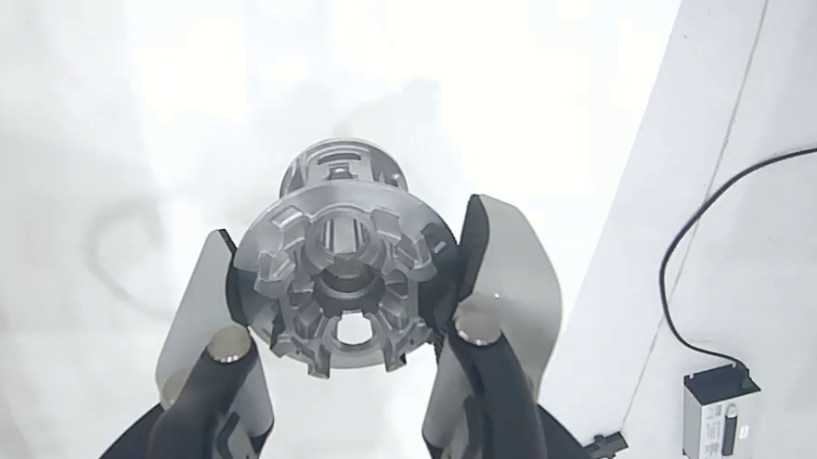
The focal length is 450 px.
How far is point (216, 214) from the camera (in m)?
0.21
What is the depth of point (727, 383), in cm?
93.6
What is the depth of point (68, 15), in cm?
17.4
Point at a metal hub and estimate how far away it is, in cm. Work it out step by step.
Position in the image: (336, 263)
Endpoints: (266, 210), (421, 312)
Size in the image = sqrt((421 - 266)^2 + (312 - 210)^2) = 186 px
Actual size: about 4.4 cm
Distance from the camera = focal length * actual size / size in the image = 450 * 4.4 / 186 = 10.6 cm
